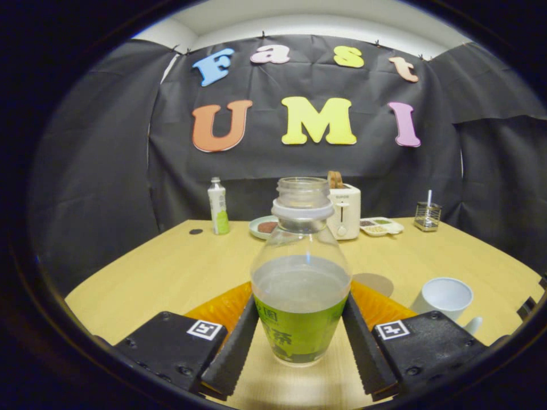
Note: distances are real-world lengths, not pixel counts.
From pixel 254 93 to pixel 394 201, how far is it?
92.7cm

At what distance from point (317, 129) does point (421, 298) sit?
81.0cm

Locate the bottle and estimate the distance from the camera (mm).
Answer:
(300, 274), 86 mm

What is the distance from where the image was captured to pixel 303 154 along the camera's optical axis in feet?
2.519

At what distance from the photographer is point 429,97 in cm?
60.5

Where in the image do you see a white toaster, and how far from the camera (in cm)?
(346, 212), 46.4 cm

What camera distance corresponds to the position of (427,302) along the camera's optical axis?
0.105 m

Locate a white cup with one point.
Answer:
(445, 297)

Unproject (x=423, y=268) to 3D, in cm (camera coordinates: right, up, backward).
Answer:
(30.7, -15.5, -26.5)

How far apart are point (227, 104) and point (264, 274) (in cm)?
95.0

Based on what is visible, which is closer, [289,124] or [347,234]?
[347,234]

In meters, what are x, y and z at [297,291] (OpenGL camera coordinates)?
(0.010, -0.051, -0.083)

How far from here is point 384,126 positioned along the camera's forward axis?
0.692m

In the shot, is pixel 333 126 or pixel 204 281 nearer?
pixel 204 281

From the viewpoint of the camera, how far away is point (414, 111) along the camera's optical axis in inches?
25.59

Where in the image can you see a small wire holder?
(428, 215)

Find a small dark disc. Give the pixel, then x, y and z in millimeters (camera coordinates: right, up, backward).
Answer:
(196, 232), at (-288, -110, -629)

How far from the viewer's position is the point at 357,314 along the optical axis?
77 millimetres

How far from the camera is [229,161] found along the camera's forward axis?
790mm

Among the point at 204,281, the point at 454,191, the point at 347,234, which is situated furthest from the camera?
the point at 454,191

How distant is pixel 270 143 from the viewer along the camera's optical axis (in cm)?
77.4

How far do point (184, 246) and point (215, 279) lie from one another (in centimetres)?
22.9

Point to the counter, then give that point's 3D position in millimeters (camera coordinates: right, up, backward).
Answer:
(162,274), at (-254, -168, -321)
